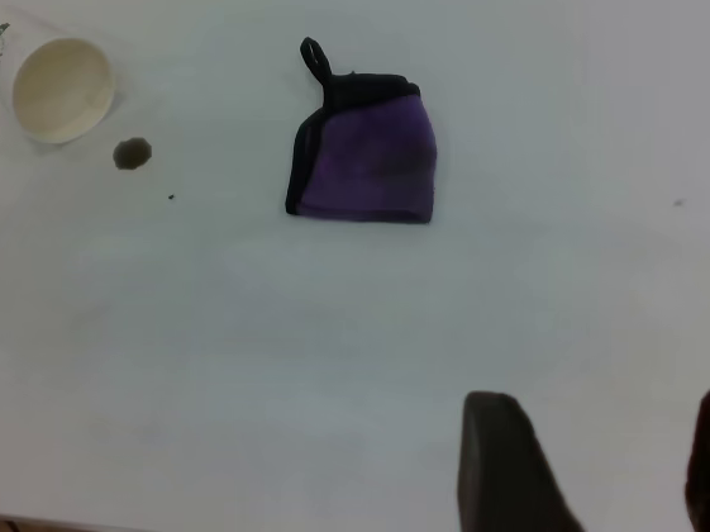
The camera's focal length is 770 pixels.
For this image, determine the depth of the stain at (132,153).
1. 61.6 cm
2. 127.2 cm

1

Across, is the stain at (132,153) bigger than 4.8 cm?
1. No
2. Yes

1

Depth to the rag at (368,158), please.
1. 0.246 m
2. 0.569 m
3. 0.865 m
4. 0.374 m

2

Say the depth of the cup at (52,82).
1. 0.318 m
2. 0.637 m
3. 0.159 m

2

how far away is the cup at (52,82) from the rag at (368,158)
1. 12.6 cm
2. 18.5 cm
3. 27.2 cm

3

